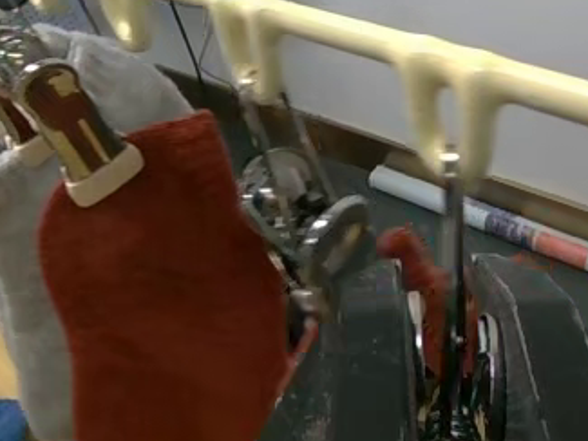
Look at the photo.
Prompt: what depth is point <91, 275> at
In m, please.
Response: approximately 0.207 m

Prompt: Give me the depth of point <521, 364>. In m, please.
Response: approximately 0.071 m

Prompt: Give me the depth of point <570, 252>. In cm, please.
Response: approximately 120.0 cm

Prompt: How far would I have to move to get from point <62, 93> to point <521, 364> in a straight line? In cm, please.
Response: approximately 14.1 cm

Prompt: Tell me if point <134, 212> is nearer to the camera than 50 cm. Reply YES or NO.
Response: YES

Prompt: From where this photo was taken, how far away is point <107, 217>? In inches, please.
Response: approximately 7.9 in

